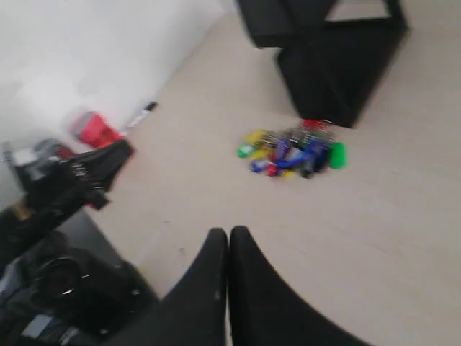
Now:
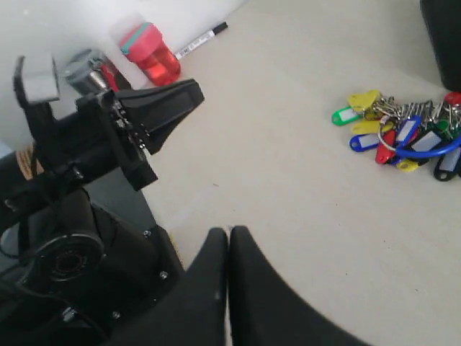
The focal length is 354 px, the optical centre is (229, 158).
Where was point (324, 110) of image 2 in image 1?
[231, 149]
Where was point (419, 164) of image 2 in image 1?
[293, 171]
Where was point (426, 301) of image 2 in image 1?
[302, 251]
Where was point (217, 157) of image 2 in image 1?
[163, 200]
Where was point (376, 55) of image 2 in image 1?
[260, 105]
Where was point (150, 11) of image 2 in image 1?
[93, 103]
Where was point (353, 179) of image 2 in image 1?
[255, 190]
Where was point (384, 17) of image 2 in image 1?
[263, 79]
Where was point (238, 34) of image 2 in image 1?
[167, 108]
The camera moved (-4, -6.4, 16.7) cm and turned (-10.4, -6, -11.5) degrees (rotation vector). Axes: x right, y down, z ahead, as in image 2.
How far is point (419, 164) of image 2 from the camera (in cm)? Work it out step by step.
Same point in image 1: (293, 171)
Lens distortion: small
With the camera's turn undone = (293, 171) rotated by (10.4, 6, 11.5) degrees = (335, 123)
Disparity in x = 335 - 419 = -84 px
Pixels from centre = 335 - 229 = 106 px
Depth = (focal length * move right - pixels from centre * move ahead) / disparity = (354 * (-4) - 106 * 16.7) / (-84) = (-1416 - 1770.2) / (-84) = -3186.2 / (-84) = 37.9 cm
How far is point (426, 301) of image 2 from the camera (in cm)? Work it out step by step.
Same point in image 1: (302, 251)
Lens distortion: small
With the camera's turn undone = (302, 251) rotated by (10.4, 6, 11.5) degrees = (325, 203)
Disparity in x = 325 - 426 = -101 px
Pixels from centre = 325 - 229 = 96 px
Depth = (focal length * move right - pixels from centre * move ahead) / disparity = (354 * (-4) - 96 * 16.7) / (-101) = (-1416 - 1603.2) / (-101) = -3019.2 / (-101) = 29.9 cm
